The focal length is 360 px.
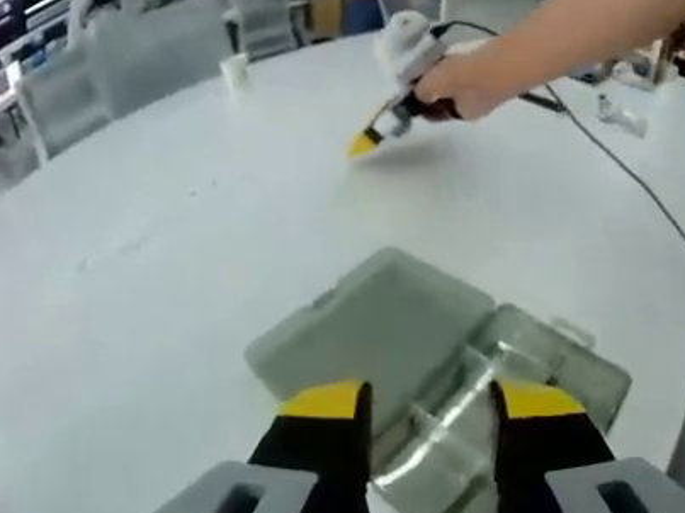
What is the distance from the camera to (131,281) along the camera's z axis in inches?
14.69

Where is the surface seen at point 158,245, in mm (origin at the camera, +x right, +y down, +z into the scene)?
(-232, -9, 411)

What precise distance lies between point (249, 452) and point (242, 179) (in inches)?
14.21

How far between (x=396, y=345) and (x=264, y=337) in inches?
4.05

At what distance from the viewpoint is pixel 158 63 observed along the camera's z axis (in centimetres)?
91.0

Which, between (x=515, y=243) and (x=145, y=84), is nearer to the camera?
(x=515, y=243)

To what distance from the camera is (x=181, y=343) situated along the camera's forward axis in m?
0.309

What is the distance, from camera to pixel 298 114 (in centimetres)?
62.8

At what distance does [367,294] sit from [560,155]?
0.389m

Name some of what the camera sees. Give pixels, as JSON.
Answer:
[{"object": "black cable", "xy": [638, 180]}]

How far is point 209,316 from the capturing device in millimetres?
329

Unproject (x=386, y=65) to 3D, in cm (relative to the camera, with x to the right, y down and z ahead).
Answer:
(4.4, -22.5, 38.3)

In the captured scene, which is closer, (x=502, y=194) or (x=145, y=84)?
(x=502, y=194)

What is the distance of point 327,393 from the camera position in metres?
0.104

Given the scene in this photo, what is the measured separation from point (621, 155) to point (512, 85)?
1.100ft

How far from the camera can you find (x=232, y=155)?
542mm

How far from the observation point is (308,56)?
37.47 inches

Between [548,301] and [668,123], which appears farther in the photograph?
[668,123]
